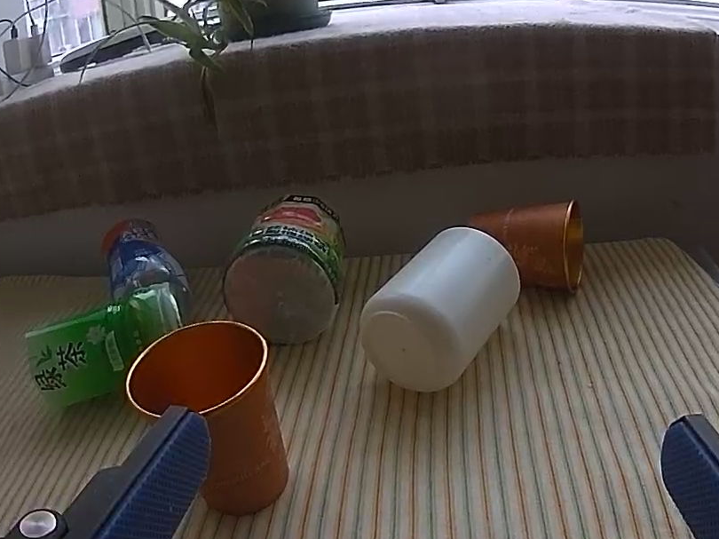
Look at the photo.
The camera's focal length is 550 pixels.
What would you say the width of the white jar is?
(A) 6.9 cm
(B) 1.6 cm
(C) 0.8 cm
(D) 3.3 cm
(A)
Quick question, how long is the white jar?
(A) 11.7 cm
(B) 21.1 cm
(A)
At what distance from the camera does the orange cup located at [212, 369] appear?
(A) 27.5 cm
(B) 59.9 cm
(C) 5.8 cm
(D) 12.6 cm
(A)
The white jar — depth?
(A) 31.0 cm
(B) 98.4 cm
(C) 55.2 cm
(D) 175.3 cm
(A)
